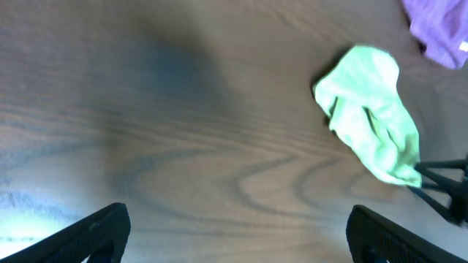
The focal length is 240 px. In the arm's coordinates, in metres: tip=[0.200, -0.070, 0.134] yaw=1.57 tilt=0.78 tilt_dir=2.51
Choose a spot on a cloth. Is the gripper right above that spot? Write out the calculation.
Cloth: at (373, 125)
Where the gripper would land: (154, 187)
Gap right in the image ≈ 0.335 m
Gap up in the image ≈ 0.088 m
Image right, in the arm's axes = (cos(yaw), sin(yaw)) = (cos(1.57), sin(1.57)) = (0.001, 1.000)
Image up, in the arm's axes = (-sin(yaw), cos(yaw)) = (-1.000, 0.001)
Move = gap right · image right + gap up · image up = 0.335 · (0.001, 1.000) + 0.088 · (-1.000, 0.001) = (-0.088, 0.335) m
Target = tip + move = (0.200, -0.070) + (-0.088, 0.335) = (0.112, 0.265) m
Length of the move = √((-0.088)² + 0.335²) = 0.346 m
Lined up (within 0.02 m)? 0.346 ≥ 0.02, so no
